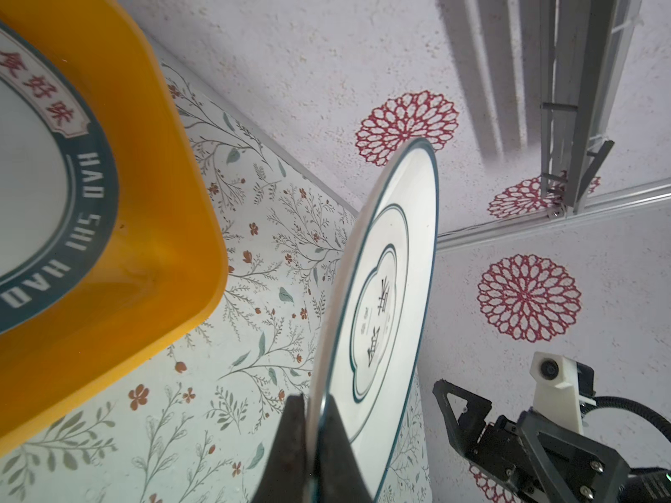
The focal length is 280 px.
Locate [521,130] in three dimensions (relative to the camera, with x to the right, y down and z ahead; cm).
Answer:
(31.7, -19.6, 51.5)

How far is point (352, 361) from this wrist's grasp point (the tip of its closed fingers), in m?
0.047

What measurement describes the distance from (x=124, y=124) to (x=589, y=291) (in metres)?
0.928

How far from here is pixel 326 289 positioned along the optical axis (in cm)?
49.1

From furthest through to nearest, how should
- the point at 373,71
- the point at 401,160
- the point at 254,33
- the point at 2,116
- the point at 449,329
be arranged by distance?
the point at 449,329 → the point at 373,71 → the point at 254,33 → the point at 2,116 → the point at 401,160

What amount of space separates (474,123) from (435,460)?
30.15 inches

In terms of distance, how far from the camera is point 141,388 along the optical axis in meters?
0.220

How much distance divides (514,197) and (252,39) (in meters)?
0.660

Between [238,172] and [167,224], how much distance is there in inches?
5.71

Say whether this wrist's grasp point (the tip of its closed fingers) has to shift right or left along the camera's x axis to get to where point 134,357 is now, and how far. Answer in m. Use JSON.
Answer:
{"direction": "left", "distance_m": 0.114}

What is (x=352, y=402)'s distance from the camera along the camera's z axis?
0.473ft

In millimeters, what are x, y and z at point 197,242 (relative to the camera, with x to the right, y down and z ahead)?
(-122, -7, 236)

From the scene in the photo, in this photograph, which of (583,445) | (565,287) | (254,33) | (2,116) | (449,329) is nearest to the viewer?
(2,116)

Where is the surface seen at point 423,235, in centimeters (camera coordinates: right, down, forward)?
(5.9, -1.1, 20.1)

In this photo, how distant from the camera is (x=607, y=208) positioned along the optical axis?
28.17 inches

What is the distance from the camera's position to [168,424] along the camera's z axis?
0.233 m

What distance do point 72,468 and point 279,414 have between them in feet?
0.669

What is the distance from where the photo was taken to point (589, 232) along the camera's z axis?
2.414 feet

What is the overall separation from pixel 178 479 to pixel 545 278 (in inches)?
33.52

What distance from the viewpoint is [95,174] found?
177 millimetres

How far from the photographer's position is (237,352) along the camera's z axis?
0.307 meters

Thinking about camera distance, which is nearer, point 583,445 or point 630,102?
point 583,445

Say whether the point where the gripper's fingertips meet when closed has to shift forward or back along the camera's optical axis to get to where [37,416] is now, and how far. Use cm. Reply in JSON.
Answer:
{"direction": "forward", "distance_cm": 2.8}

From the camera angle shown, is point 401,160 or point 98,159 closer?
point 401,160

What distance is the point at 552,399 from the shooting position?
1.039ft

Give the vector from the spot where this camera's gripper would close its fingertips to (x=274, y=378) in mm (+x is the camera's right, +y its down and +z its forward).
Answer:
(-68, 99, 253)

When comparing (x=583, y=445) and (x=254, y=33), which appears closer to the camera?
(x=583, y=445)
